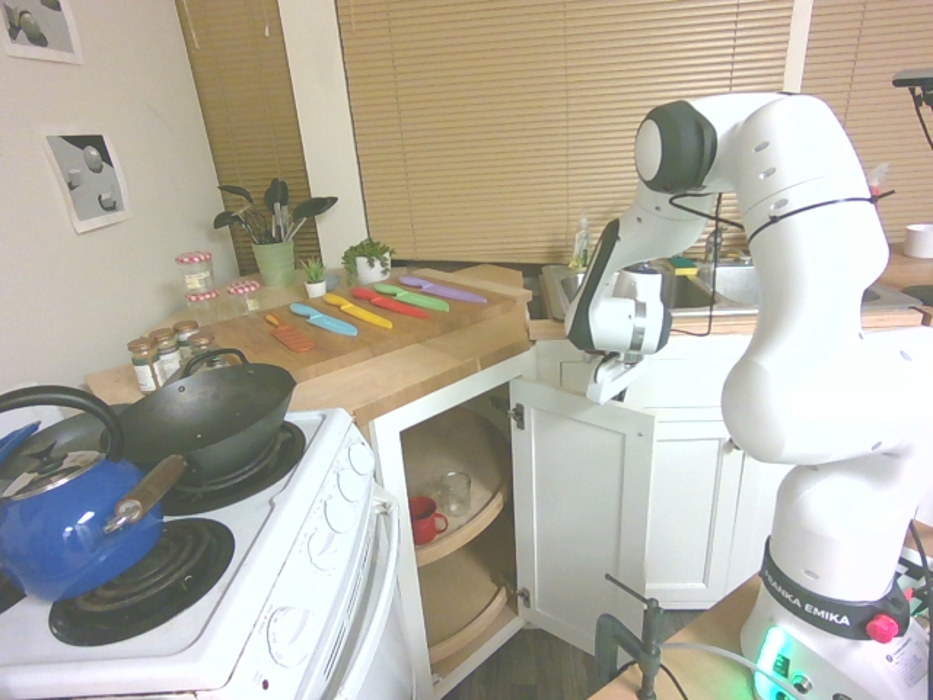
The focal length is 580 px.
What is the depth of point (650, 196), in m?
0.784
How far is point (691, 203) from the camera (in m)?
0.771
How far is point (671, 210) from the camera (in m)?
0.781
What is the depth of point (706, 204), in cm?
78.6
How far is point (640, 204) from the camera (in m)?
0.806
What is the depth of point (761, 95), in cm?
64.4
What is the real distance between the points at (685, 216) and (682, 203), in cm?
2.3
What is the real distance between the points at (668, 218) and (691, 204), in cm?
3.3
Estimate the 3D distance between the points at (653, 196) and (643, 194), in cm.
1.7
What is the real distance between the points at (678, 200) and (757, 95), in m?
0.156
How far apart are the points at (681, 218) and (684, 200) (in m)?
0.027
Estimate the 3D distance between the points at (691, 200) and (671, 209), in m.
0.027
